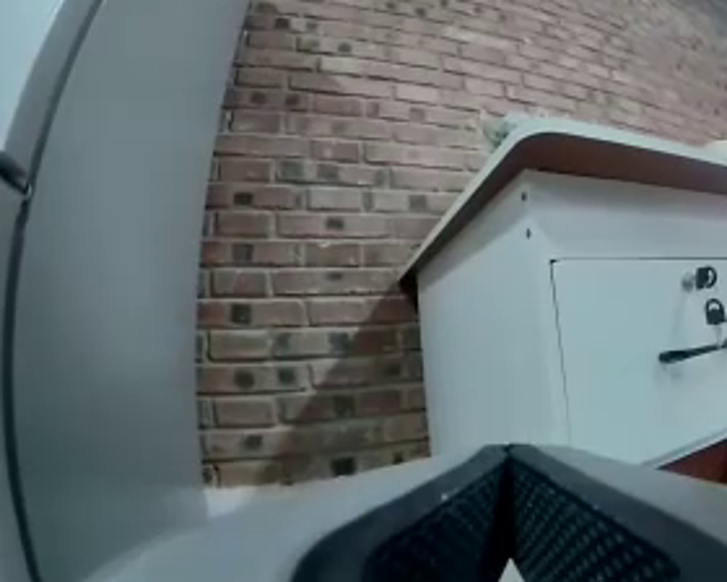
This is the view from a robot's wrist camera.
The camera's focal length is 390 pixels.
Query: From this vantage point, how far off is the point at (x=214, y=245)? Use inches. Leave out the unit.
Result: 31.5
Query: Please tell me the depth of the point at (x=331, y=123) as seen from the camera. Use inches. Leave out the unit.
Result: 34.0
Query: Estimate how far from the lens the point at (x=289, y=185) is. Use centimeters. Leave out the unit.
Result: 83.3
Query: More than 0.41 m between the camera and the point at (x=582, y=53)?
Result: Yes.
